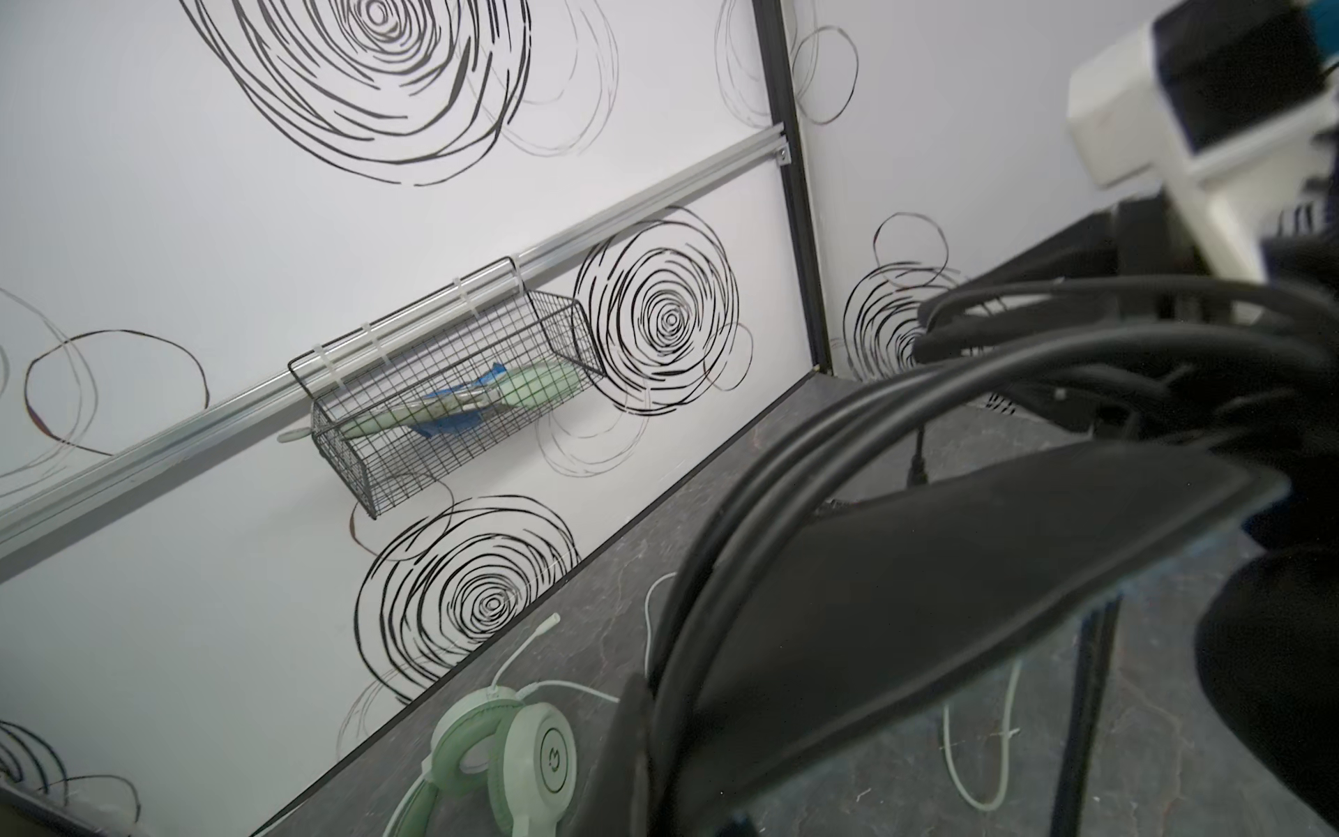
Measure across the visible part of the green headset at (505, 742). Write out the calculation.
Real span ~ 14.7 cm
Endpoints: (445, 713), (575, 777)
Span in the image = sqrt((575 - 445)**2 + (777 - 713)**2) = 145 px
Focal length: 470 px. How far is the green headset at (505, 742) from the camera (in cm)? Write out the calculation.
Distance = focal length * real span / span in the image = 470 * 14.7 / 145 = 47.6 cm
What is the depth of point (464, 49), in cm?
52.1
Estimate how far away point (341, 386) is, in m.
0.504
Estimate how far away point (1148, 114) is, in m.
0.130
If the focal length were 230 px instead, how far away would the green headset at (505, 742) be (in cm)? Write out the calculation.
Distance = focal length * real span / span in the image = 230 * 14.7 / 145 = 23.3 cm
